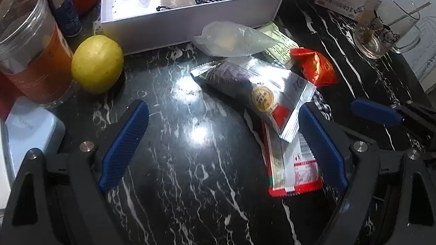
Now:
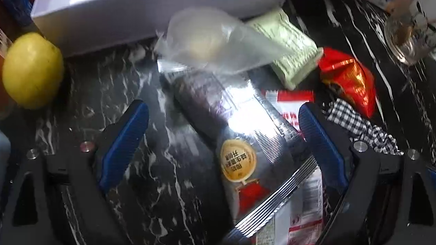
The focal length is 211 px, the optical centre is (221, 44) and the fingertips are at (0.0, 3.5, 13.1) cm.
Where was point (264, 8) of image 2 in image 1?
[262, 22]
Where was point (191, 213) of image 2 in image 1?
[224, 158]
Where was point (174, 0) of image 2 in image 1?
[202, 17]
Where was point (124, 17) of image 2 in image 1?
[166, 28]
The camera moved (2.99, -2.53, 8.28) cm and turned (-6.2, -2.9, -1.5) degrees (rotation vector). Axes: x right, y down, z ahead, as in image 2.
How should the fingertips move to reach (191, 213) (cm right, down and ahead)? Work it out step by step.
In image 1: (224, 158)
Lens distortion: too large to triangulate
Estimated depth ≈ 10.6 cm
Right of the camera ≈ -2.0 cm
Down from the camera ≈ 11.3 cm
From the fingertips = (right, down, depth) − fingertips = (-2.0, 11.3, 10.6) − (0.0, 3.5, 13.1) = (-2.0, 7.8, -2.5) cm
Between the fingers? no
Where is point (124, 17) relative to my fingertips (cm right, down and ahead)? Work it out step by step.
In image 1: (166, 28)
Lens distortion: too large to triangulate
Estimated depth ≈ 14.7 cm
Right of the camera ≈ -7.3 cm
Down from the camera ≈ -2.0 cm
From the fingertips = (right, down, depth) − fingertips = (-7.3, -2.0, 14.7) − (0.0, 3.5, 13.1) = (-7.3, -5.5, 1.6) cm
Between the fingers? no
